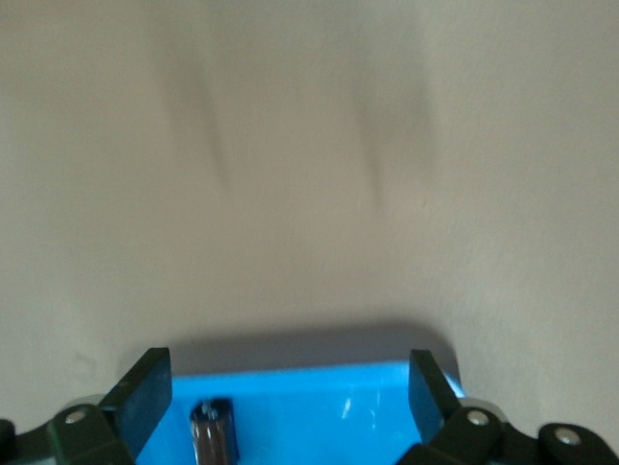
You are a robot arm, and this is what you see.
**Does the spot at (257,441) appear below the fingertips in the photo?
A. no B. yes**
B

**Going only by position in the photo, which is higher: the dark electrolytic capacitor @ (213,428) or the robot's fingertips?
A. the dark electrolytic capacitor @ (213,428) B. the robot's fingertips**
B

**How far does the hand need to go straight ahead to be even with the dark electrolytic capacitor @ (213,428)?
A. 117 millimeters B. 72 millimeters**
A

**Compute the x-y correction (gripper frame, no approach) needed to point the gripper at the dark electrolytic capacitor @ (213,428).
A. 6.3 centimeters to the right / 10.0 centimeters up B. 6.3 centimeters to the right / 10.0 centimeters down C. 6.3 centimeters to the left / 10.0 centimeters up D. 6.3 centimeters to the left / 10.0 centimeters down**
D

